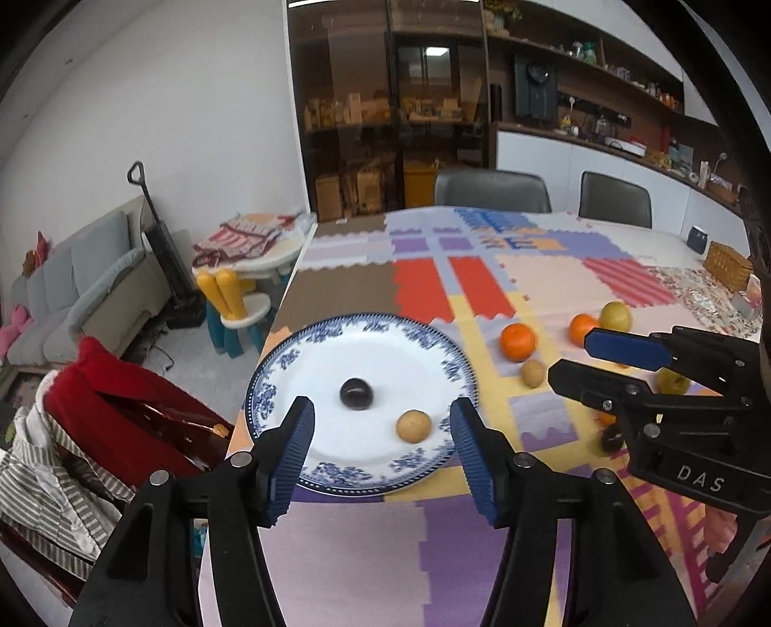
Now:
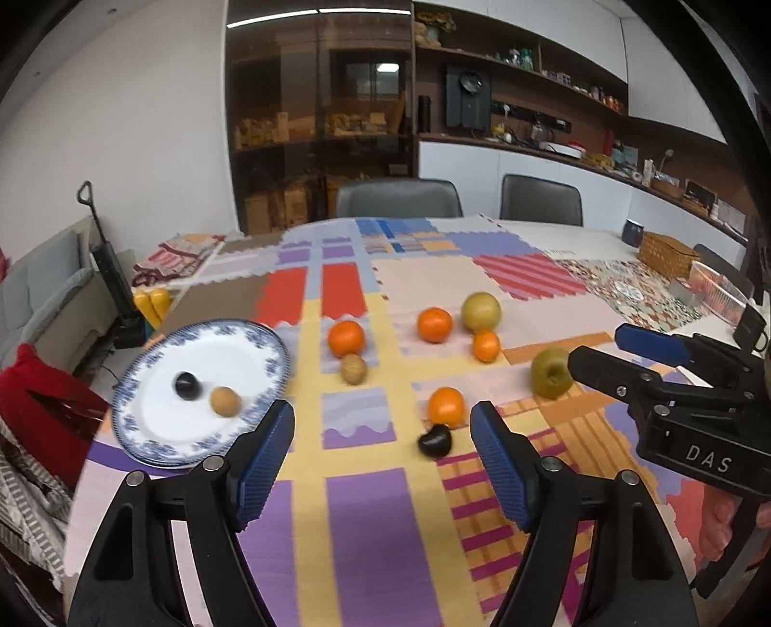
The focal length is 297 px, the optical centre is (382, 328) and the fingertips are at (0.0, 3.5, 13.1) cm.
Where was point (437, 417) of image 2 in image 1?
[606, 417]
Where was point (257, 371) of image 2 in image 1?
[433, 375]
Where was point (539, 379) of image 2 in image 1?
[668, 386]
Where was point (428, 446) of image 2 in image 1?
[609, 443]
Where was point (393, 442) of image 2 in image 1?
[576, 441]
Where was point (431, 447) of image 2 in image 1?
[611, 444]
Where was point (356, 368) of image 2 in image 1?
[540, 372]
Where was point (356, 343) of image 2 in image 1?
[531, 346]
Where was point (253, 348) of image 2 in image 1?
[417, 348]
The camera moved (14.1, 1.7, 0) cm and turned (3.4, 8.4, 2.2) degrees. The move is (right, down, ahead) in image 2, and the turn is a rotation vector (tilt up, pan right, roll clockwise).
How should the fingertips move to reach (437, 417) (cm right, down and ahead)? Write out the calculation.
In image 1: (606, 417)
Lens distortion: too large to triangulate
Depth by eye ≈ 22.6 cm
Right of the camera ≈ 4.4 cm
Down from the camera ≈ 7.1 cm
From the fingertips = (right, down, depth) − fingertips = (4.4, 7.1, 22.6) − (0.0, 3.5, 13.1) = (4.4, 3.6, 9.5) cm
Is that point where the fingertips would close? no
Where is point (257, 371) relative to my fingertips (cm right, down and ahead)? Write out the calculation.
In image 1: (433, 375)
Lens distortion: too large to triangulate
Depth by eye ≈ 28.6 cm
Right of the camera ≈ -12.9 cm
Down from the camera ≈ 4.5 cm
From the fingertips = (right, down, depth) − fingertips = (-12.9, 4.5, 28.6) − (0.0, 3.5, 13.1) = (-12.9, 1.0, 15.5) cm
Is that point where the fingertips would close? no
